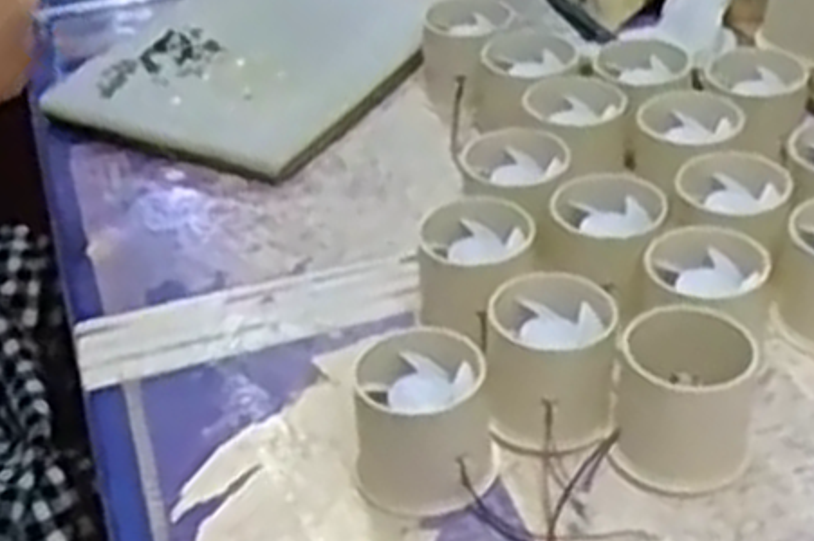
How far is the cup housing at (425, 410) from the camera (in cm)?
55.9
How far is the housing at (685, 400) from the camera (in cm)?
55.2
